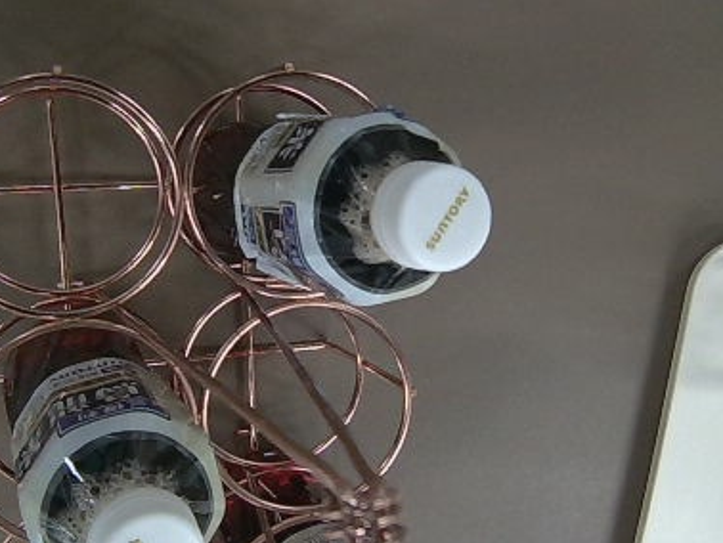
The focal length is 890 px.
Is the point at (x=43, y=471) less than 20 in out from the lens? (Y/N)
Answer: Y
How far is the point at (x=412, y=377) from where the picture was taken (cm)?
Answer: 48.5
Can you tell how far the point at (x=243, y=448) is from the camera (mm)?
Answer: 456
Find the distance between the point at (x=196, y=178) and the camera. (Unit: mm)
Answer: 418
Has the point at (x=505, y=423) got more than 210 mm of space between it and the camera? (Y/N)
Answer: Y
